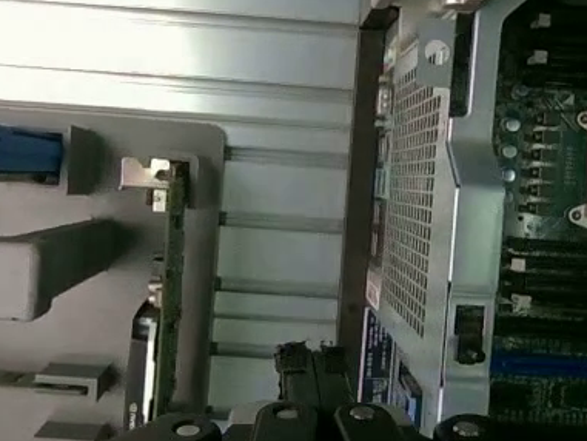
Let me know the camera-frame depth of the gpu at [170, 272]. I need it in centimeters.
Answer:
29.2 centimeters
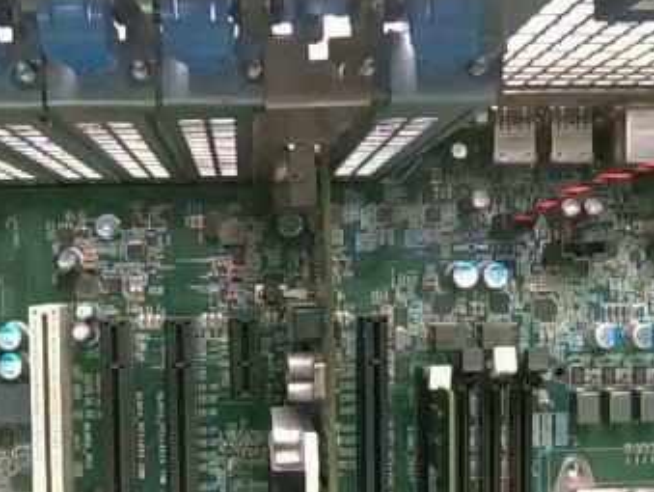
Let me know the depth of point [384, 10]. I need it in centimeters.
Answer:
13.5 centimeters
